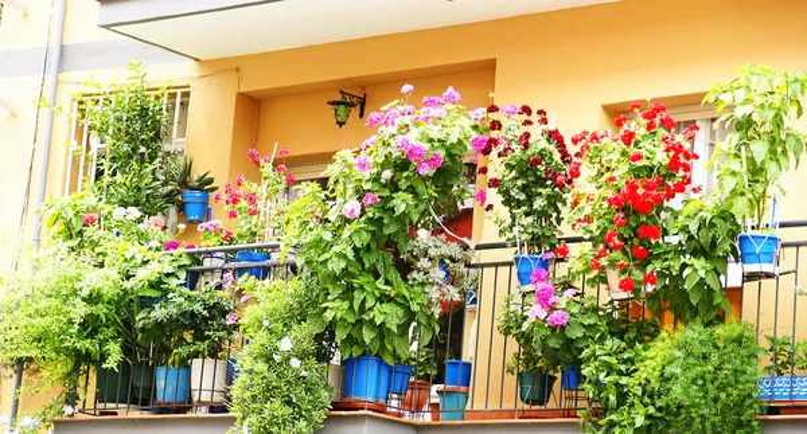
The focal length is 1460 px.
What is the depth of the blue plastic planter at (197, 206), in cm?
1290.6
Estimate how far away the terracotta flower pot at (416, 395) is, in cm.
1063.3
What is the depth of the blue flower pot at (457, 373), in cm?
1072.7
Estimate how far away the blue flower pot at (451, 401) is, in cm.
1043.0
